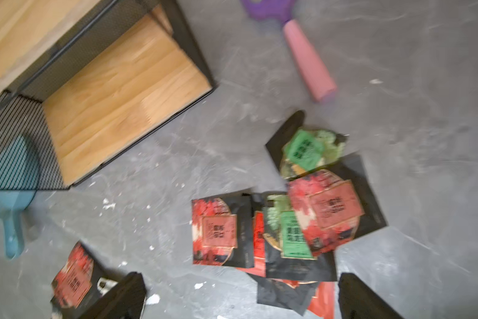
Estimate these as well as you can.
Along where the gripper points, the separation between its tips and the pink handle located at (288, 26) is 24 centimeters.
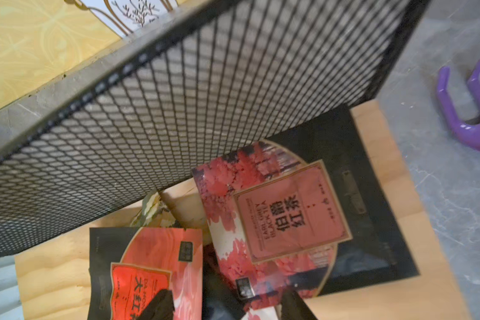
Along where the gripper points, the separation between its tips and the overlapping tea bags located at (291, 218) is 3 centimeters.
